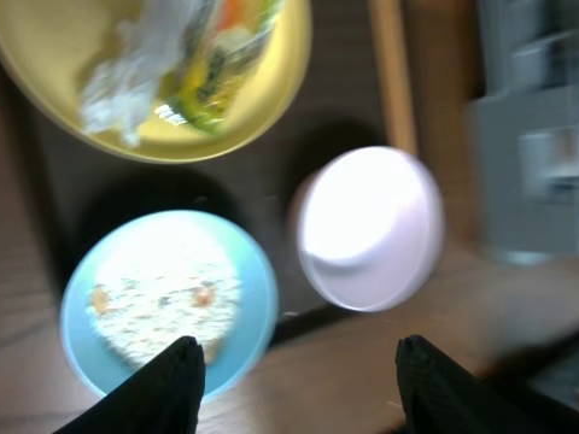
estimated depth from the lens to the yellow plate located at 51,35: 22.2 cm.
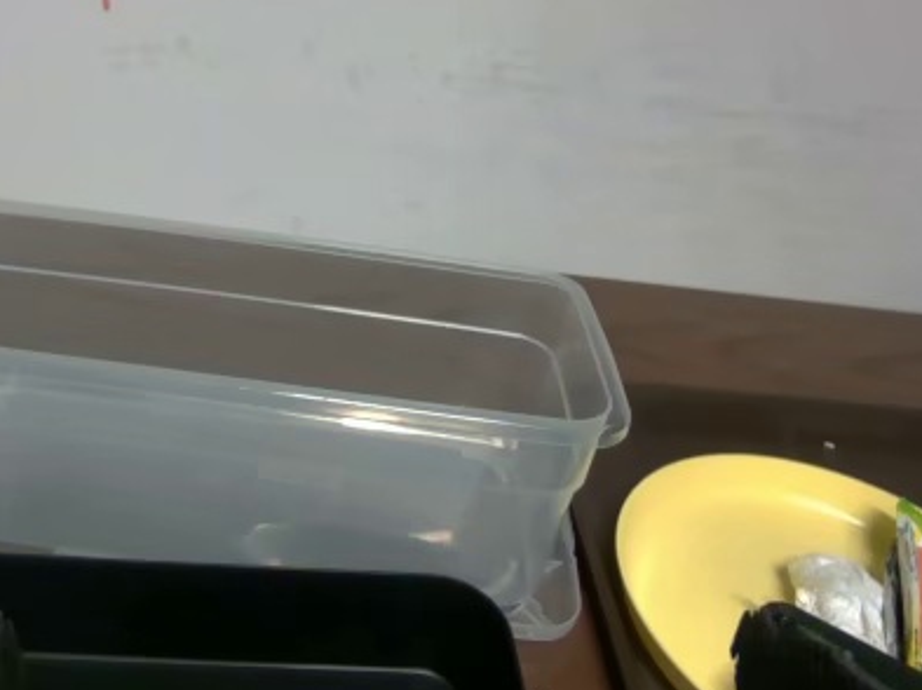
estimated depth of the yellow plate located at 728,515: 36.5 cm.
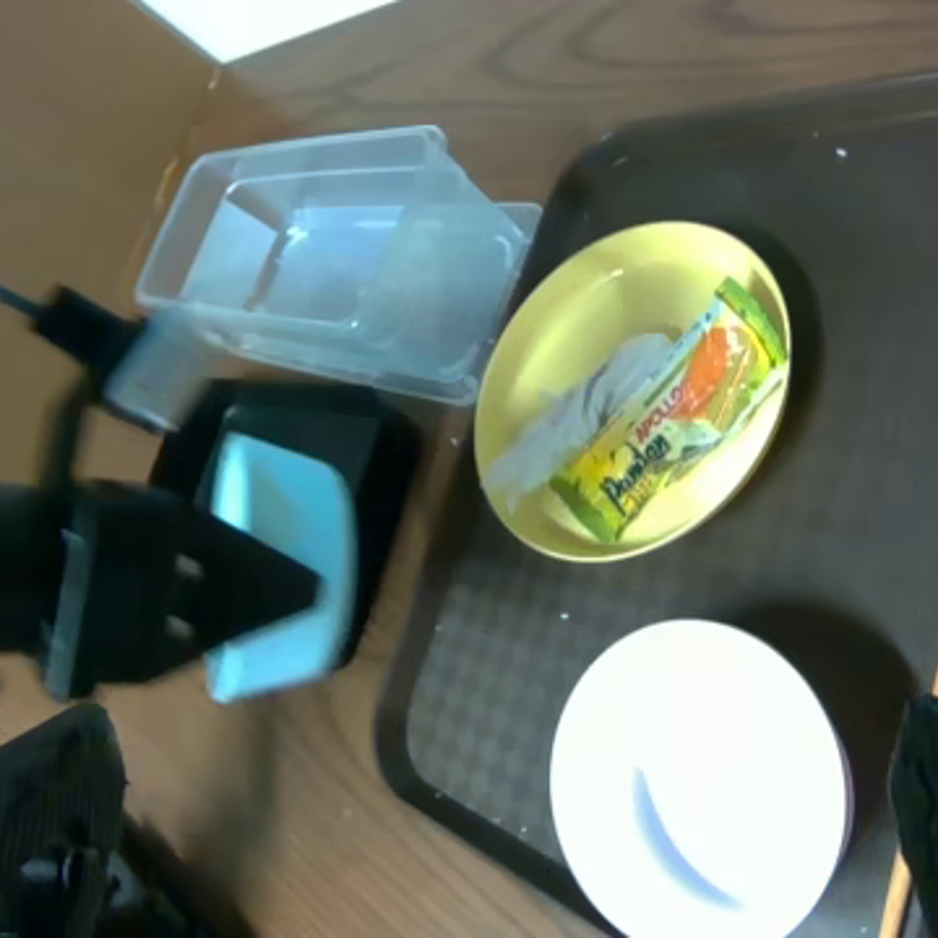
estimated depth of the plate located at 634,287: 45.7 cm.
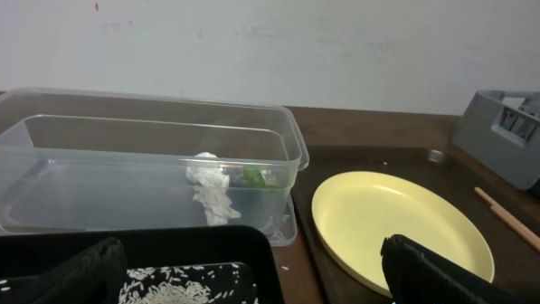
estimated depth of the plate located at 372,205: 36.5 cm.
